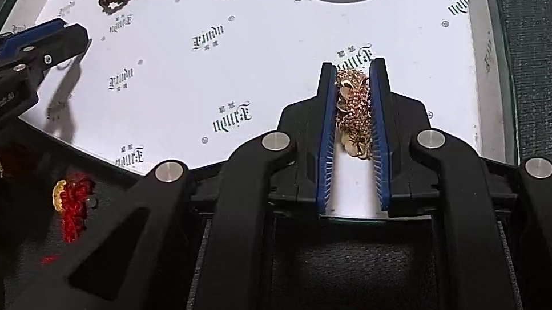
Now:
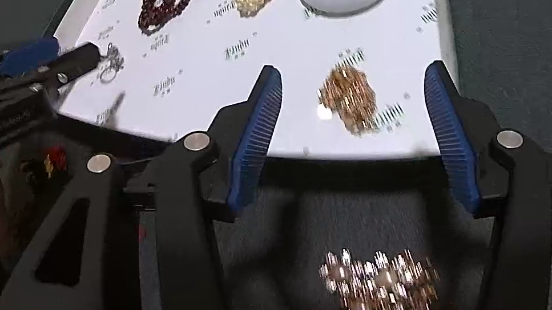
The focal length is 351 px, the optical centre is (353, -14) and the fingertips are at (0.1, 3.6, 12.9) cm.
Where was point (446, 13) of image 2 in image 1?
[487, 5]
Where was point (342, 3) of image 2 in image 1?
out of view
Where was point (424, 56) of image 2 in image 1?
[452, 58]
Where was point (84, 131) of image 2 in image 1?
[32, 130]
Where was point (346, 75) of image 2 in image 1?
[347, 81]
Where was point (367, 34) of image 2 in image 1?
[377, 26]
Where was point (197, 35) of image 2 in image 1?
[164, 16]
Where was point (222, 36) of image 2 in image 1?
[192, 19]
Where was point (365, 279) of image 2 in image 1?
out of view
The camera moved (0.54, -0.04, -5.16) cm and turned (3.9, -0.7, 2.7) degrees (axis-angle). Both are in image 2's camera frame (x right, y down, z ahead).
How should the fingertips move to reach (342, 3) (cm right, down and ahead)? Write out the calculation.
In image 1: out of view, so can't triangulate
Depth by eye ≈ 22.0 cm
Right of the camera = (x − centre x) × depth / focal length = (342 − 353) × 22.0 / 351 = -0.7 cm
Down from the camera = (y − centre y) × depth / focal length = (3 − (-14)) × 22.0 / 351 = 1.1 cm
From the fingertips = (right, down, depth) − fingertips = (-0.7, 1.1, 22.0) − (0.1, 3.6, 12.9) = (-0.8, -2.5, 9.1) cm
Between the fingers? no
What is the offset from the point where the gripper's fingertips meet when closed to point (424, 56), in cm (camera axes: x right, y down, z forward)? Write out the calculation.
In image 1: (452, 58)
Lens distortion: small
Without the rotation = (452, 58) rotated by (-3.9, 0.7, -2.7) degrees = (462, 79)
Disparity in x = 462 − 424 = 38 px
Pixels from centre = 462 − 353 = 109 px
Depth = (focal length × move right − pixels from centre × move ahead) / disparity = (351 × 0.54 − 109 × (-5.16)) / 38 = (189.54 − (-562.44)) / 38 = 751.98 / 38 = 19.8 cm
Right of the camera = (x − centre x) × depth / focal length = (424 − 353) × 19.8 / 351 = 4.0 cm
Down from the camera = (y − centre y) × depth / focal length = (56 − (-14)) × 19.8 / 351 = 3.9 cm
From the fingertips = (right, down, depth) − fingertips = (4.0, 3.9, 19.8) − (0.1, 3.6, 12.9) = (3.9, 0.3, 6.9) cm
Between the fingers? no
